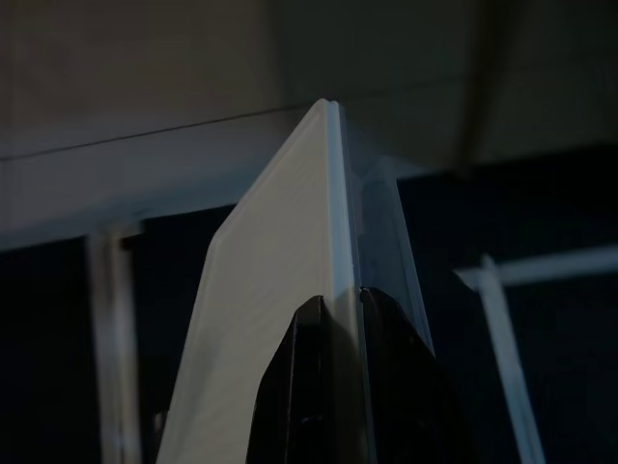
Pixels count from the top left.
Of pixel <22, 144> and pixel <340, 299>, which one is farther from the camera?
pixel <22, 144>
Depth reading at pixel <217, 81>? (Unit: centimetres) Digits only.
79.3
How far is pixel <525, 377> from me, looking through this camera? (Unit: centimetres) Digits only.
59.7
